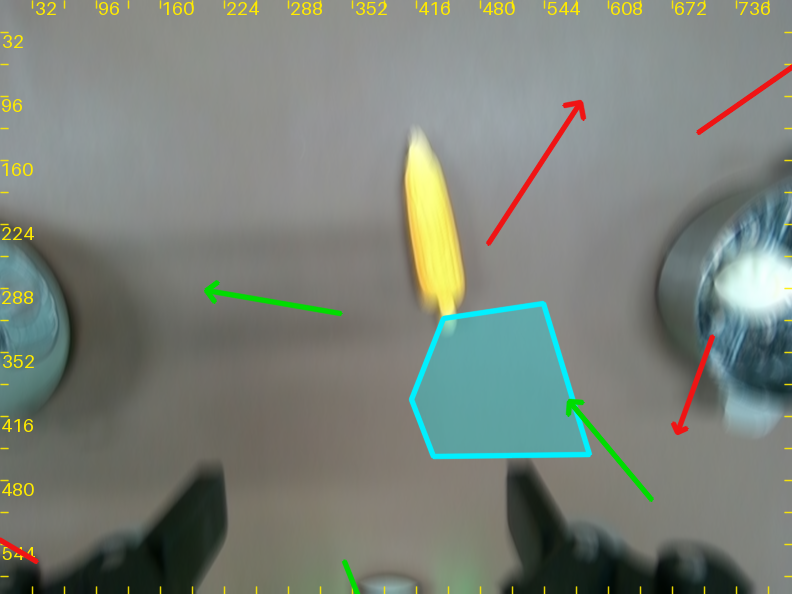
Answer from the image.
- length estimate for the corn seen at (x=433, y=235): 20.9 centimeters
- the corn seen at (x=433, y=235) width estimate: 4.9 centimeters
